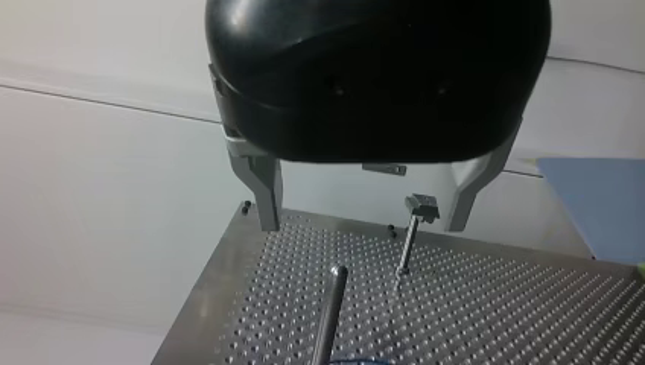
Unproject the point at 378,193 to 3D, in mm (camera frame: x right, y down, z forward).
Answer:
(135, -8, 1237)

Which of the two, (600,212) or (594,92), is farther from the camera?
(594,92)

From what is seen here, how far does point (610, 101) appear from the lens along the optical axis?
1.384 meters

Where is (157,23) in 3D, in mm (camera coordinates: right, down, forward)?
(-490, -500, 1336)

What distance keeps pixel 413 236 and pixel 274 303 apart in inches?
8.45

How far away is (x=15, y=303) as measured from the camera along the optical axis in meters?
1.383

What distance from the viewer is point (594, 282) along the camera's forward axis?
0.710 metres

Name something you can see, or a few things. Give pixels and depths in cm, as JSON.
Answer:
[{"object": "plain upright post", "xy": [330, 304], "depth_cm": 27.8}]

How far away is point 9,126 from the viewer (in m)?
1.194

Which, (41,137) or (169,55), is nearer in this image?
(41,137)

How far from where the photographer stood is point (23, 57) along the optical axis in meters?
1.381

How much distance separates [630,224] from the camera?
1.001 meters

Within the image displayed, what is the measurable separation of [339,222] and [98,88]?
2.847ft

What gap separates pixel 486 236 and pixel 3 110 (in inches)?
51.47

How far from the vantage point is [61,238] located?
1.304 m

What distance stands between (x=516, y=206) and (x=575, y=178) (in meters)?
0.156

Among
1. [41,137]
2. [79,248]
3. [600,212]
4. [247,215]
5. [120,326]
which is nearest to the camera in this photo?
[247,215]

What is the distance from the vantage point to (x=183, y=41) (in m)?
1.350
